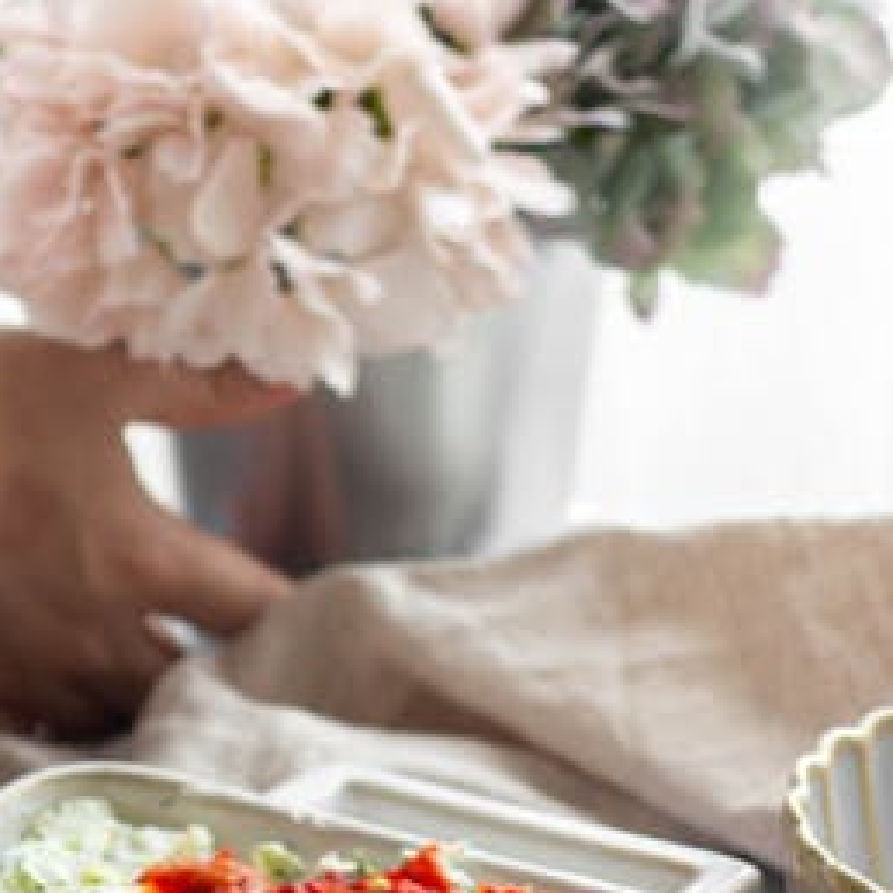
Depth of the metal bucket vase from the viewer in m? 1.67 m.
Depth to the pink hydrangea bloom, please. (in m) 1.47 m.
